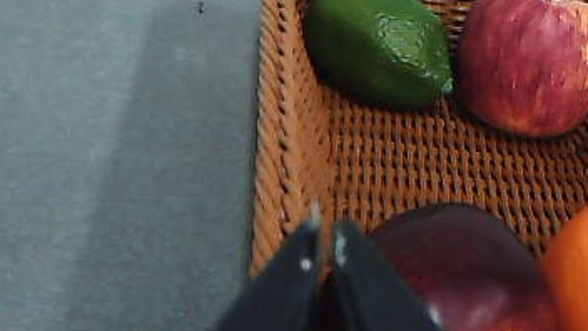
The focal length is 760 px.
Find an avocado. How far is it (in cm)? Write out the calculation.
Pixel: (378, 39)
Edges: (308, 3), (451, 87)
Size in pixels = √((451 − 308)² + (87 − 3)²) = 166 px
Real size ≈ 8.2 cm
Distance = focal length × real size ÷ size in pixels = 760 × 8.2 ÷ 166 = 37.5 cm
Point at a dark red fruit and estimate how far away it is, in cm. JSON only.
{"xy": [470, 288], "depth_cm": 20.7}
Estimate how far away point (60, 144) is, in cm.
33.4
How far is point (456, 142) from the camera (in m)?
0.368
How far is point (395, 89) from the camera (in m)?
0.361
